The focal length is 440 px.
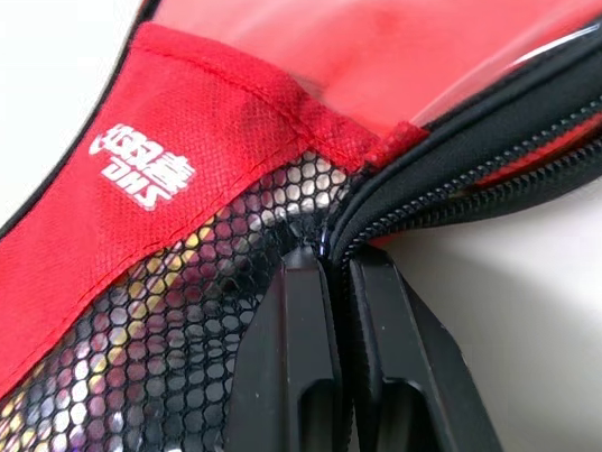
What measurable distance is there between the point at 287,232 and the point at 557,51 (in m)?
0.059

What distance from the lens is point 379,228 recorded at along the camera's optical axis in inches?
3.27

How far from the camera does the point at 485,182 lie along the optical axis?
7.9cm

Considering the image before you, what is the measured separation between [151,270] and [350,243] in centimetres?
4.8

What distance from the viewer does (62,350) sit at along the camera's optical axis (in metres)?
0.104

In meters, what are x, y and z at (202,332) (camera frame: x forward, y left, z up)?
(0.096, 0.022, -0.023)

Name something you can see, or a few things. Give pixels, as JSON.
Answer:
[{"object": "mesh pocket", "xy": [148, 366]}]

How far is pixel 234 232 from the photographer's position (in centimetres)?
9.9

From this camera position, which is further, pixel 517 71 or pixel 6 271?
pixel 6 271

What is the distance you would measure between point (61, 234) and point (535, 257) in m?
0.118

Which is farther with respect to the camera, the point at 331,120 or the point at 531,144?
the point at 331,120

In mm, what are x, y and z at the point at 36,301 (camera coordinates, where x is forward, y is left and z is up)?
(114, 70, -20)

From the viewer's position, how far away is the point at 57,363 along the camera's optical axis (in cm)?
10.3

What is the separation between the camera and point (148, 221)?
4.15 inches

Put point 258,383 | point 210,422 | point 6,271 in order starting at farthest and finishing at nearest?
point 6,271 → point 210,422 → point 258,383

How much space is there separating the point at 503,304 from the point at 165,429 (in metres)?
0.074

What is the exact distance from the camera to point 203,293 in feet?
0.322

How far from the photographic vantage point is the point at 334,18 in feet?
0.375
